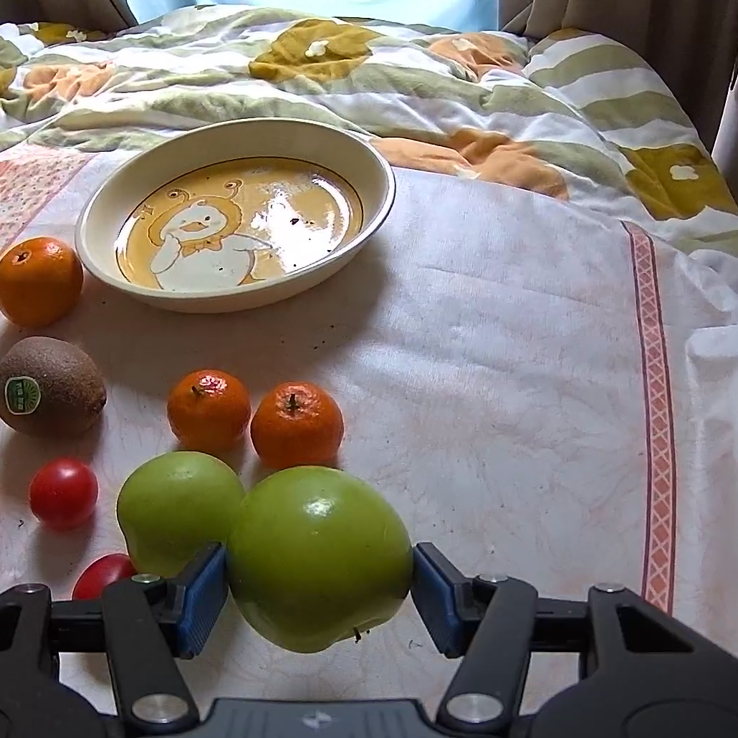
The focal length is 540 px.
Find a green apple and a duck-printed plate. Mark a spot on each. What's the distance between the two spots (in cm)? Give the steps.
Green apple: at (317, 550), depth ≈ 12.0 cm
Duck-printed plate: at (241, 214), depth ≈ 33.3 cm
Difference in the image plane ≈ 17.5 cm
Depth difference = 33.3 − 12.0 = 21.3 cm
Straight-line distance = √(difference in the image plane² + depth difference²) = √(17.5² + 21.3²) = 27.6 cm
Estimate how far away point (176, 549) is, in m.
0.182
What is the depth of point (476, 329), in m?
0.276
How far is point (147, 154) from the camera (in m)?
0.343
